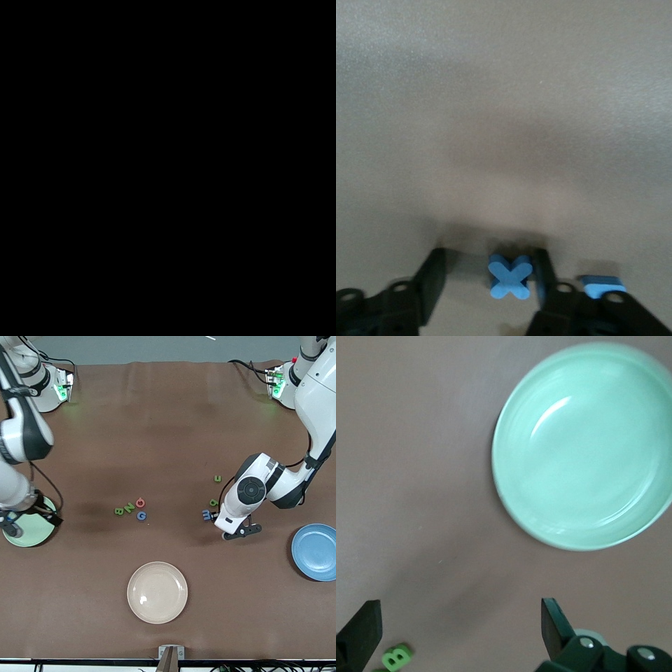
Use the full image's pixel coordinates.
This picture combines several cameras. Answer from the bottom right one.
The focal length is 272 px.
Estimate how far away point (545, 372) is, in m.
0.264
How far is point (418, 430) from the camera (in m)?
0.286
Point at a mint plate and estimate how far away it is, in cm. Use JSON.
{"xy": [592, 448], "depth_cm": 29.2}
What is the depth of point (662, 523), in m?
0.312
